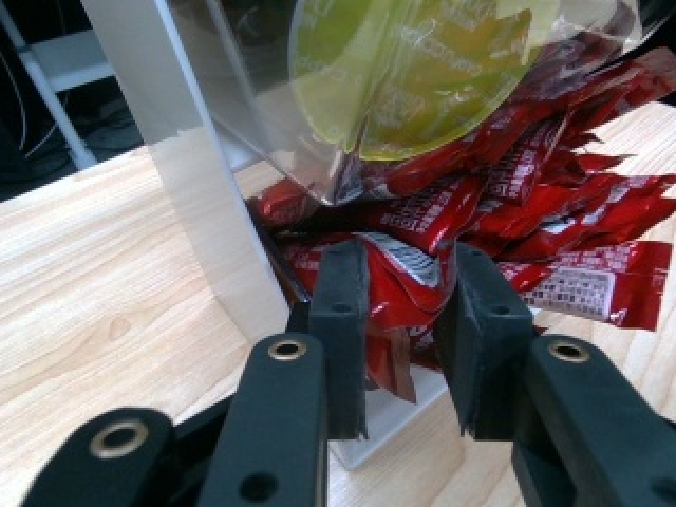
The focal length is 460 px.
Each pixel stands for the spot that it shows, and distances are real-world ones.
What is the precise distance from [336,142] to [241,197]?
0.038 m

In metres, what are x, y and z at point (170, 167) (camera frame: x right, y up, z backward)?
(-0.063, 0.032, -0.175)

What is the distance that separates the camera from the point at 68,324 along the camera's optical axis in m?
0.254

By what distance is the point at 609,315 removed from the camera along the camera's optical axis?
0.118 metres

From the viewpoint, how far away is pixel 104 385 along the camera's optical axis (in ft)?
0.736

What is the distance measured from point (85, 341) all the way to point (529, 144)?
0.771ft

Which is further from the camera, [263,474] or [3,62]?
[3,62]

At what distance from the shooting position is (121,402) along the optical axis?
8.54 inches

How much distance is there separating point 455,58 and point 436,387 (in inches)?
6.08

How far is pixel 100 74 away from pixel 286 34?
1.664 metres

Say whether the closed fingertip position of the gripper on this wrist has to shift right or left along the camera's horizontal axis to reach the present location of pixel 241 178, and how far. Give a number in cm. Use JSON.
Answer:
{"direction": "left", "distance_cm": 3.9}

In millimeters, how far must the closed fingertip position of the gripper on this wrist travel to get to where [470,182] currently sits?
32

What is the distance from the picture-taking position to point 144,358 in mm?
233

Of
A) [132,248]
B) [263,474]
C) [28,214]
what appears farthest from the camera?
[28,214]

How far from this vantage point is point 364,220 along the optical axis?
109 mm

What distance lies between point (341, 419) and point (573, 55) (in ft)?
0.321

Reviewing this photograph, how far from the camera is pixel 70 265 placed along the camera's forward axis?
0.950 feet

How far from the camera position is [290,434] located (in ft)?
0.181

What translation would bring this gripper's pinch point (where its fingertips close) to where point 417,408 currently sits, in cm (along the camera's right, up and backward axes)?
(2.1, -6.0, -8.4)

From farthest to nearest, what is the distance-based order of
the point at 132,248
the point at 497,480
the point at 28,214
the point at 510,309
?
1. the point at 28,214
2. the point at 132,248
3. the point at 497,480
4. the point at 510,309

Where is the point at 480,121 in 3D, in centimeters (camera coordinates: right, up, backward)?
(3.2, 3.0, -10.3)

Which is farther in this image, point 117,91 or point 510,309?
point 117,91

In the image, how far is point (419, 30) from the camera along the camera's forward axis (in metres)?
0.075

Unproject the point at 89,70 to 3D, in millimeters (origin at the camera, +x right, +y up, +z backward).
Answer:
(-766, 565, -1439)

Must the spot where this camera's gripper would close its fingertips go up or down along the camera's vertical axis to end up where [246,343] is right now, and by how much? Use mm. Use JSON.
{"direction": "down", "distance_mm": 38}

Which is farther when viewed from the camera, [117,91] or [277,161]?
[117,91]

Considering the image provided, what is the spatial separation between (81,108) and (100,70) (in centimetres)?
43.8
